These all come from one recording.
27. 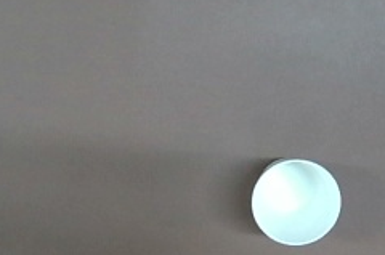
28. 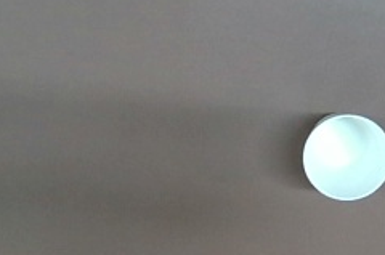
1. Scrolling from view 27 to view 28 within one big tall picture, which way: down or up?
Down
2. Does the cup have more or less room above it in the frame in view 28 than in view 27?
Less
